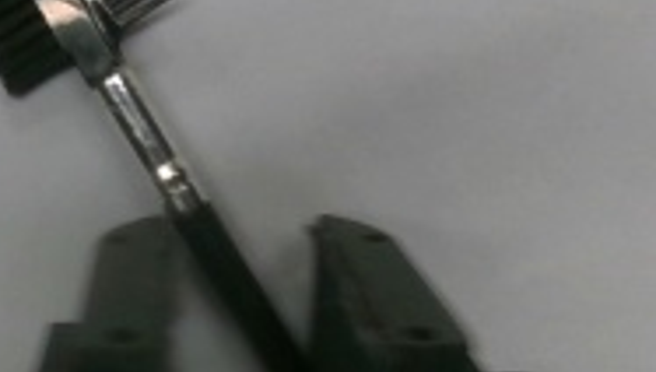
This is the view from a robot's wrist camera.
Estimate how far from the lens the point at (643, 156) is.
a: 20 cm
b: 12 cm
b

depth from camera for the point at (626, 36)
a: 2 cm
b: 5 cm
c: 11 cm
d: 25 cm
c

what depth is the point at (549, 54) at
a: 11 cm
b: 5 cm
a

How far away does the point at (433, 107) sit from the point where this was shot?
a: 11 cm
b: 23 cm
a

